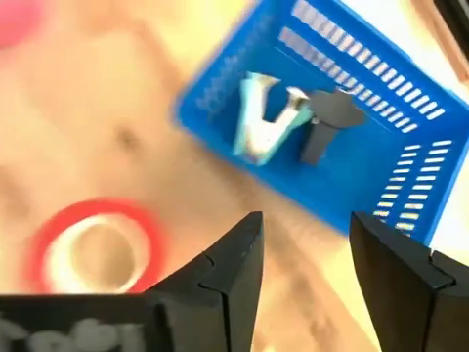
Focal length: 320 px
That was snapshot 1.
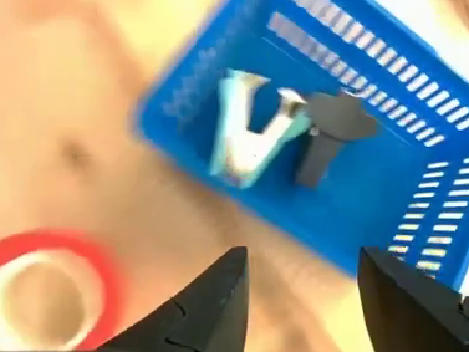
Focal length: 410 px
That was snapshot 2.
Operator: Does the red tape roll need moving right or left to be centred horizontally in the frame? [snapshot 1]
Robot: right
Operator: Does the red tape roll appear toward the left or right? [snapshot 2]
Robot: left
